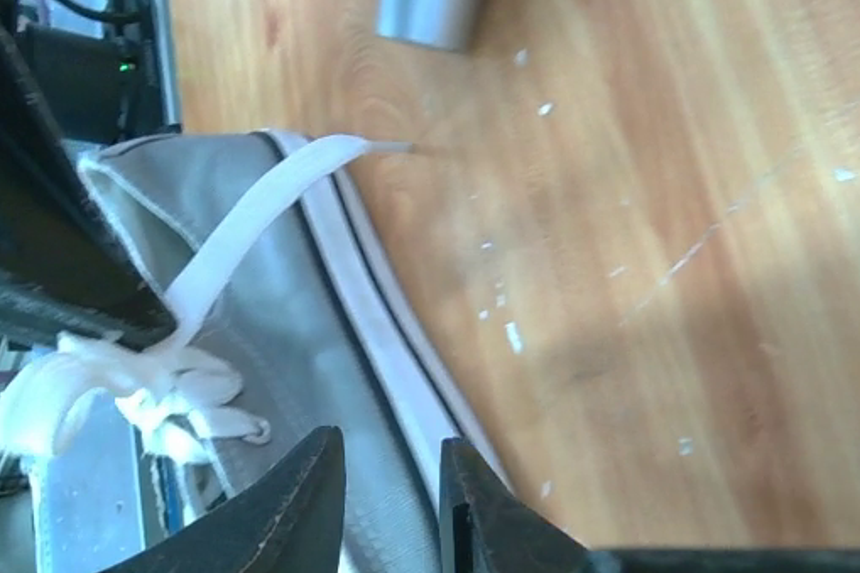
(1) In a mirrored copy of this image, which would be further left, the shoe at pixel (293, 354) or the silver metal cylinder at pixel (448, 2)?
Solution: The silver metal cylinder.
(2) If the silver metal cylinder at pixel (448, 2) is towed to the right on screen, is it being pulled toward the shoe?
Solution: No.
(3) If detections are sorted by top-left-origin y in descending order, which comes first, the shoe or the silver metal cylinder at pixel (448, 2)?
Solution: The shoe.
